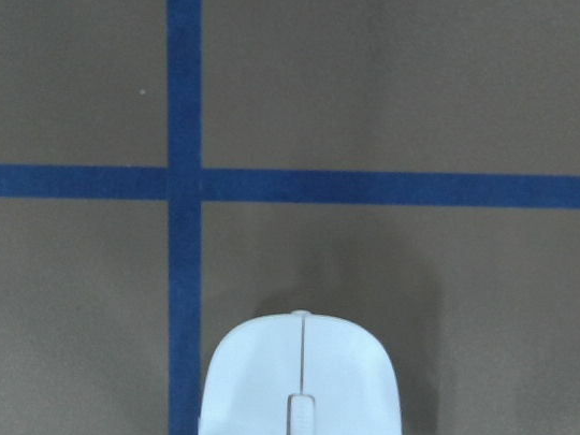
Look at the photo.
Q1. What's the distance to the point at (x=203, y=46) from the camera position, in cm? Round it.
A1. About 14 cm.

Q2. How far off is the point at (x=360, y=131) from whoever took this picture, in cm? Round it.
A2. Somewhere near 15 cm.

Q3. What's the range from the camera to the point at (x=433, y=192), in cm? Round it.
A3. The point at (x=433, y=192) sits about 15 cm away.

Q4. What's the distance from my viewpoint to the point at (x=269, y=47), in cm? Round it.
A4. That's 14 cm.

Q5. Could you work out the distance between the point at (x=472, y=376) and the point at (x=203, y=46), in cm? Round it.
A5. Approximately 13 cm.

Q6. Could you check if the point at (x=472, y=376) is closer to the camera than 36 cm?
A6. yes

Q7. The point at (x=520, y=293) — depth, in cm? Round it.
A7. Estimated at 15 cm.

